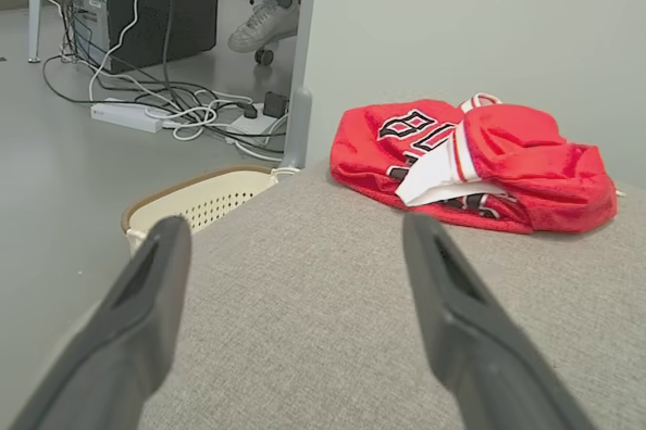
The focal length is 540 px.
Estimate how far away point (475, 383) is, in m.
0.072
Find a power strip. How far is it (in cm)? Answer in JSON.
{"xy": [114, 112], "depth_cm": 142.2}
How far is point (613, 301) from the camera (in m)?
0.327
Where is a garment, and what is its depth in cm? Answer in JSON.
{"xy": [481, 164], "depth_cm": 39.0}
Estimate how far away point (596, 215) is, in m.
0.391
